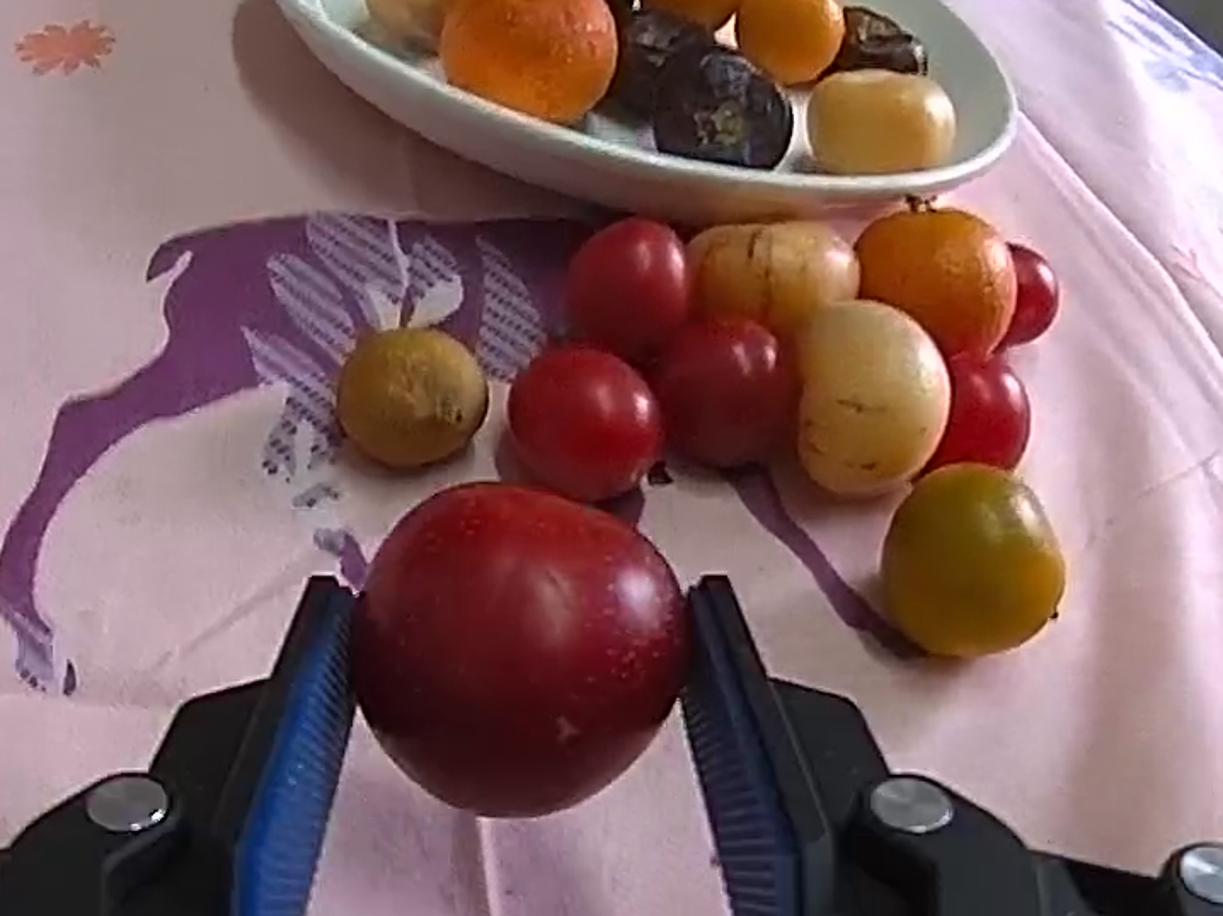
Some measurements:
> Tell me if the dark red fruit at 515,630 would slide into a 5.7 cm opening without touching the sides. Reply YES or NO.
YES
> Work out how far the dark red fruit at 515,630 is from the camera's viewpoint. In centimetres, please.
about 10.4 cm
